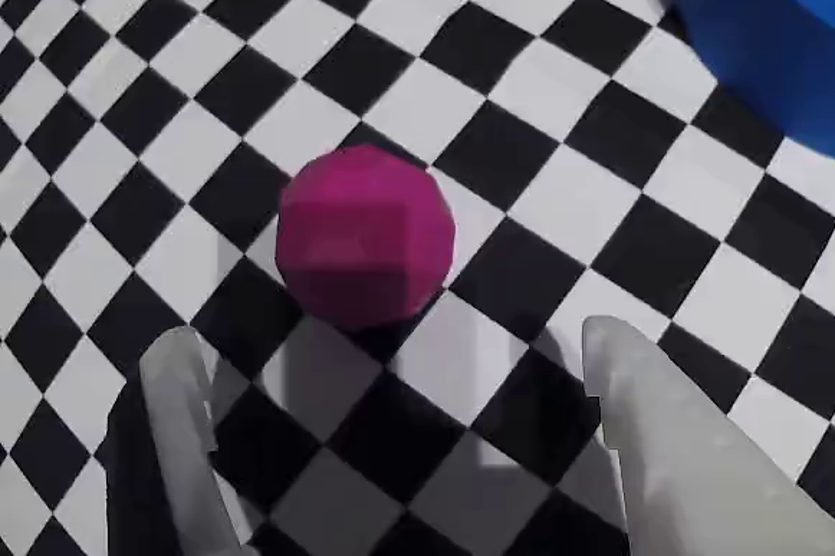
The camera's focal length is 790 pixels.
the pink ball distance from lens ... 13.2 cm
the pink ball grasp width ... 3.2 cm
